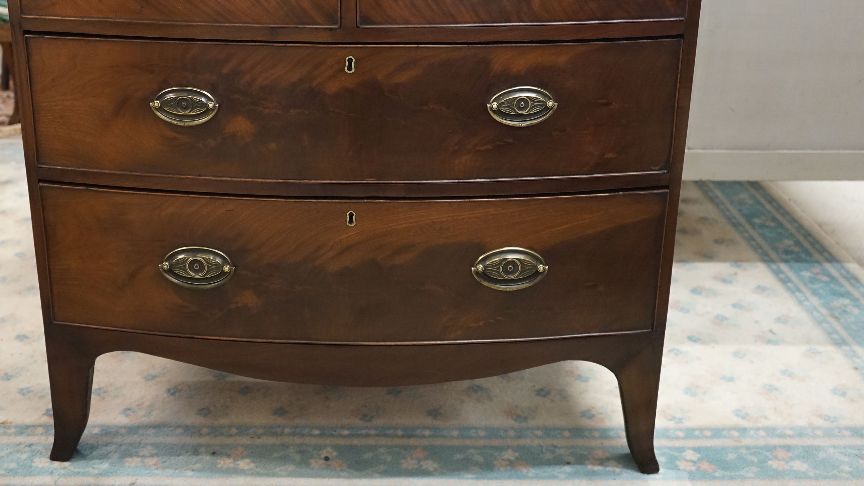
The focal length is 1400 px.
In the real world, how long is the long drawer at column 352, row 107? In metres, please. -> 0.93 m
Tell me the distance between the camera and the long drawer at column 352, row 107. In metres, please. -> 2.03 m
